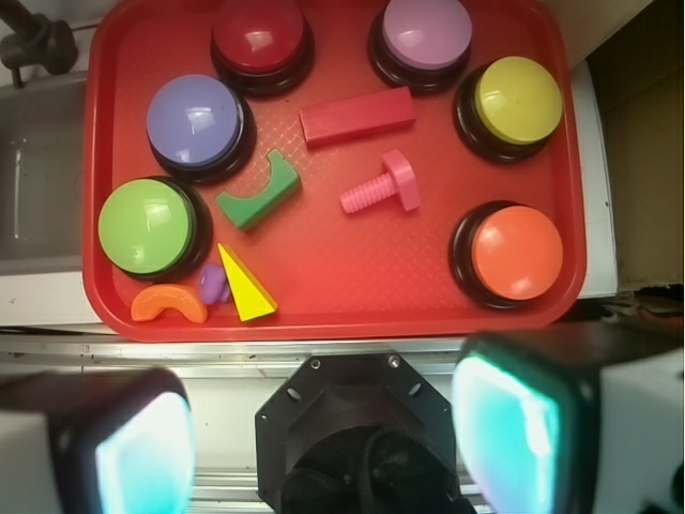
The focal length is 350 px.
Where in the image can you see a red tray?
=> [322, 305]
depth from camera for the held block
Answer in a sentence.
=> I can't tell, because I don't see any held block.
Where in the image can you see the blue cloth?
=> I don't see any blue cloth in this image.
In this picture, how far from the camera is the spot at [424, 174]? Tell me briefly.
=> Depth: 296 millimeters.
Guess how far the spot at [278, 140] is from the lens. Answer in a sentence.
=> The spot at [278, 140] sits about 293 millimeters away.
Camera distance of the red block? Answer in a sentence.
=> I'd say 282 millimeters.
Give the depth of the pink bolt relative to the camera. Tell me briefly.
=> Roughly 273 millimeters.
